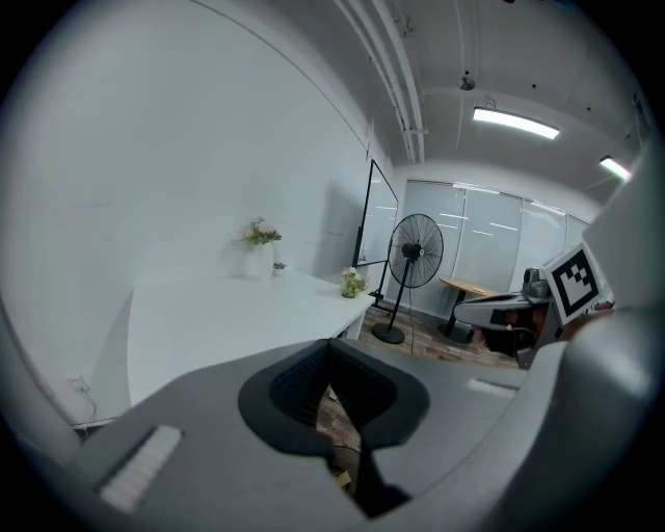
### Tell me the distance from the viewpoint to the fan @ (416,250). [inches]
61.9 in

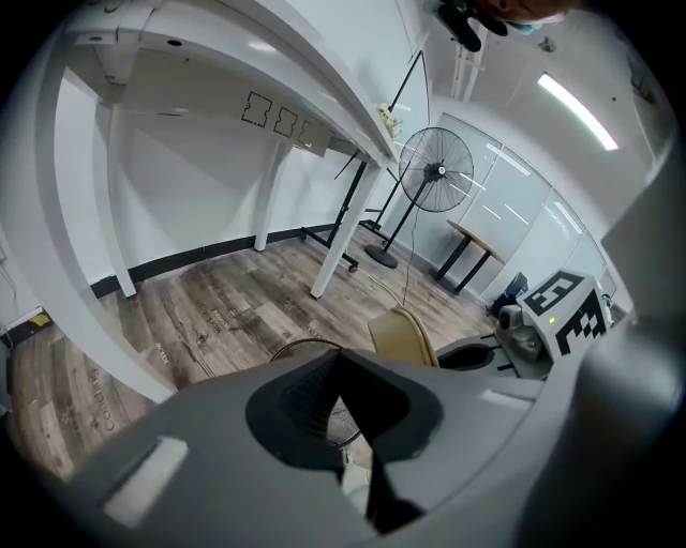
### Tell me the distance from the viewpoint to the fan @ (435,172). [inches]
49.8 in

